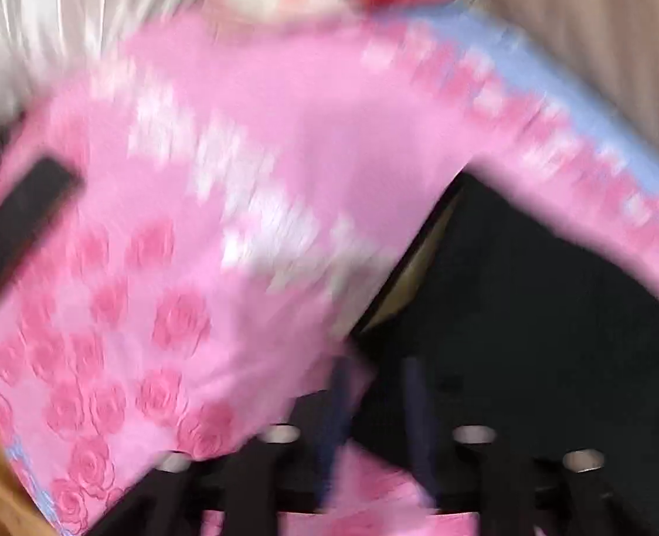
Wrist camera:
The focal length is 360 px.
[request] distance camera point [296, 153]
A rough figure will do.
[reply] roughly 0.25 m
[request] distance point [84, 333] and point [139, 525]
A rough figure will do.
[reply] roughly 0.17 m
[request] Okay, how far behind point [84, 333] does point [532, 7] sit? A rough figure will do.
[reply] roughly 0.14 m
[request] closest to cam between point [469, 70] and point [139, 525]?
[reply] point [139, 525]
